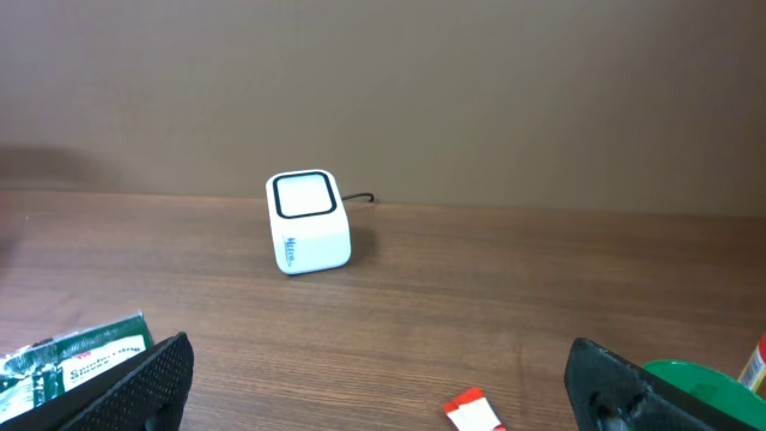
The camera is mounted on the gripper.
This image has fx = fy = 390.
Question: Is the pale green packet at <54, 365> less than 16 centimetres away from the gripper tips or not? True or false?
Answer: false

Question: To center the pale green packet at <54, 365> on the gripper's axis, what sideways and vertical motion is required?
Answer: left 27.3 centimetres and down 17.7 centimetres

